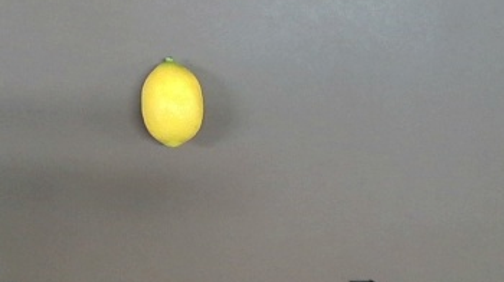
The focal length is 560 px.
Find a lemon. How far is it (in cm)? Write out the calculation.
Position in the image: (172, 92)
Edge pixels: (172, 61), (172, 146)
Size in pixels = 146 - 61 = 85 px
True size: about 8.8 cm
Distance = focal length * true size / size in pixels = 560 * 8.8 / 85 = 58.0 cm
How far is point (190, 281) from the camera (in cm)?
63.1
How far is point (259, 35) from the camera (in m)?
0.609
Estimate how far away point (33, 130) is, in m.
0.621
